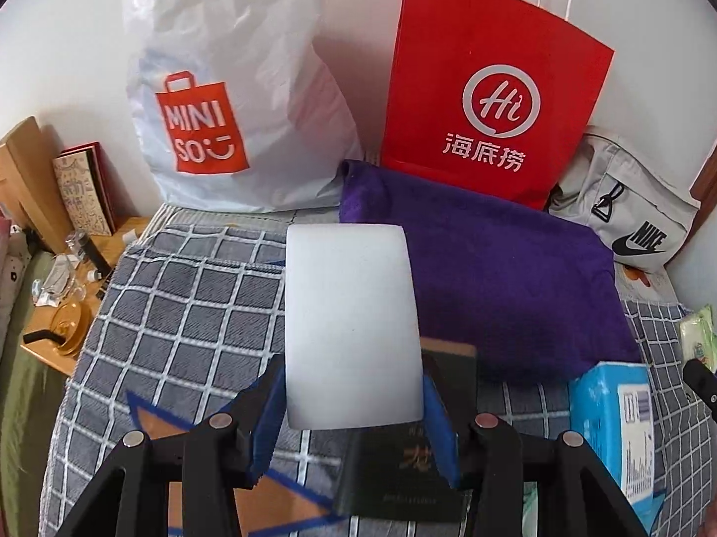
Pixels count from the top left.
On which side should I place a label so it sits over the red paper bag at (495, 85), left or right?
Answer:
Right.
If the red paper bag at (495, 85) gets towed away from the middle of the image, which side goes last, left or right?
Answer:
Left.
